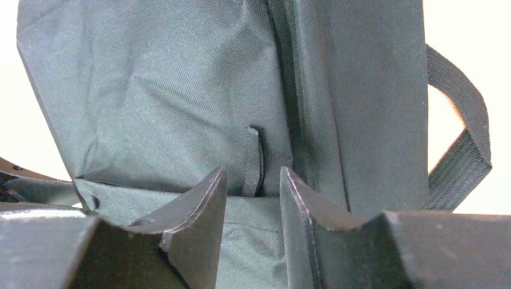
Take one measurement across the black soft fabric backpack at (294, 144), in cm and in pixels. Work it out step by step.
True size: about 34.7 cm
Edges: (57, 144), (489, 144)
Apparent size = 489 - 57 = 432 px
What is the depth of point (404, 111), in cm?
16.2
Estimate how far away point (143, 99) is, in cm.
18.2
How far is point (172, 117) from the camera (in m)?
0.18
